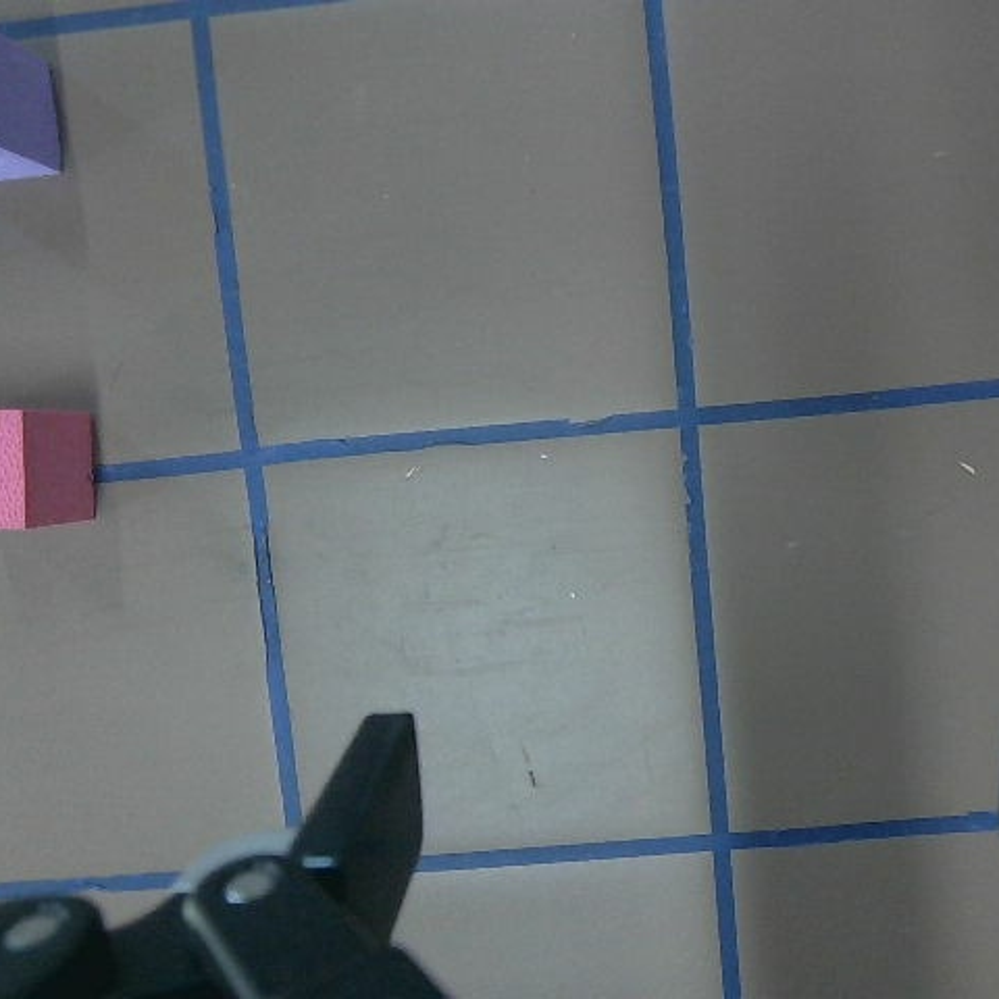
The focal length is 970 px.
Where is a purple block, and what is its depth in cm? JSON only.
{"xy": [1, 103], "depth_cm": 47.4}
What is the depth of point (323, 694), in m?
0.54
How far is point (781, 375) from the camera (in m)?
0.52
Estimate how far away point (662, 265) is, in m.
0.52
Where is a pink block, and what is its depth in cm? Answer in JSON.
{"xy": [21, 471], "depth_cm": 47.5}
